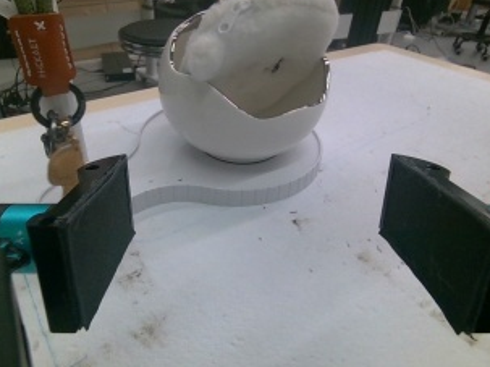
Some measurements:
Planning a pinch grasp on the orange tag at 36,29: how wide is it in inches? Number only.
1
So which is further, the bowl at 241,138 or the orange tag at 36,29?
bowl
